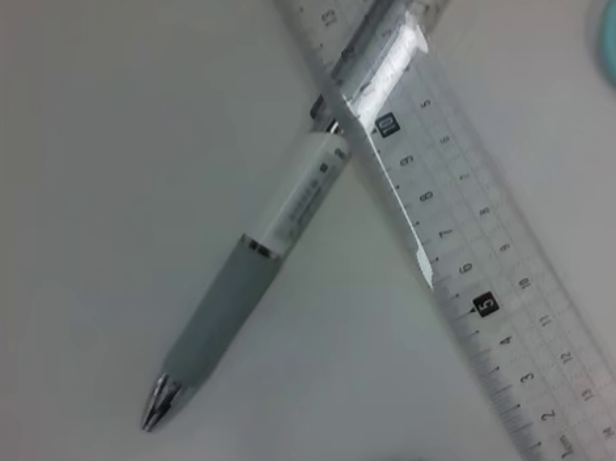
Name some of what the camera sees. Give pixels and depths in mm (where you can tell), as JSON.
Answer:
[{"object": "pen", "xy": [281, 237], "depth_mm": 197}, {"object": "clear ruler", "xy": [463, 237]}]

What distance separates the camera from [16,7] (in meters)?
0.222

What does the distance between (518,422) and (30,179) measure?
0.140 metres

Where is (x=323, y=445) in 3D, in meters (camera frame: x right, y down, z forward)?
(0.004, 0.053, 0.194)

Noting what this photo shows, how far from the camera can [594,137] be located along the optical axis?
192mm

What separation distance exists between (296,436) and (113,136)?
92 mm

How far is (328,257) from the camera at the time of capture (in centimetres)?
19.9

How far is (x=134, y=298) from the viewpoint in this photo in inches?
8.12

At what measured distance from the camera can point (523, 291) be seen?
18.9 centimetres

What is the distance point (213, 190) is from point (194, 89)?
0.027 meters

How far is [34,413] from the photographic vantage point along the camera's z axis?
0.207 metres

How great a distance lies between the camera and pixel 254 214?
0.202m

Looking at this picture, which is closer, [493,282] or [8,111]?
[493,282]

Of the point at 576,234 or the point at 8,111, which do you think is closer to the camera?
the point at 576,234

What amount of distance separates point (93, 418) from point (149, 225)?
0.169 feet

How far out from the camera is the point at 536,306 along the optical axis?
188 mm

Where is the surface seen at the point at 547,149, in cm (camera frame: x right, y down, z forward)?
(5.8, -2.0, 19.3)
